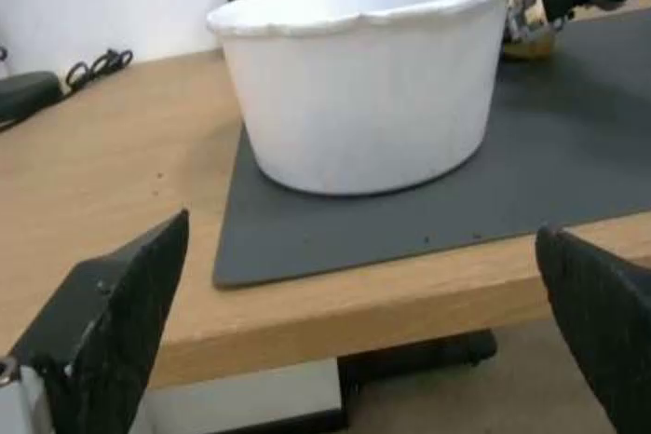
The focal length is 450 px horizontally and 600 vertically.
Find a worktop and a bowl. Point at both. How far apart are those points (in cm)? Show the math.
Worktop: at (20, 221), depth ≈ 36.2 cm
Bowl: at (363, 99), depth ≈ 26.6 cm
Gap across the image ≈ 27.5 cm
Depth gap = 36.2 - 26.6 = 9.6 cm
Total distance = √(gap across the image² + depth gap²) = √(27.5² + 9.6²) = 29.1 cm
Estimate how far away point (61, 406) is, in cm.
7.3
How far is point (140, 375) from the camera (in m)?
0.099
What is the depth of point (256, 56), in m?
0.277
